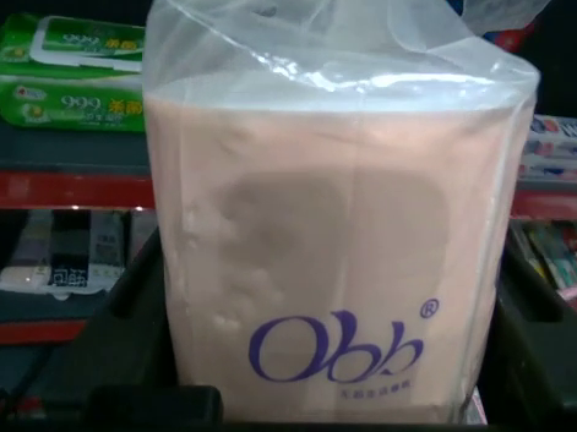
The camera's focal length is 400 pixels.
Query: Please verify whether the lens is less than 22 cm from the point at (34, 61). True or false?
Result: False
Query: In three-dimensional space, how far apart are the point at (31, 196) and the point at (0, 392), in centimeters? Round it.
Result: 82 cm
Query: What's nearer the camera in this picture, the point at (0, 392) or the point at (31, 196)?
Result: The point at (31, 196)
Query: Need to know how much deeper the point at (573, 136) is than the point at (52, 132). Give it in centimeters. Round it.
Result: 7 cm
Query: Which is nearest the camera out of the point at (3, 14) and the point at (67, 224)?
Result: The point at (3, 14)
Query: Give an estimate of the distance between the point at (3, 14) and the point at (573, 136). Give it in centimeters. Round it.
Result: 66 cm
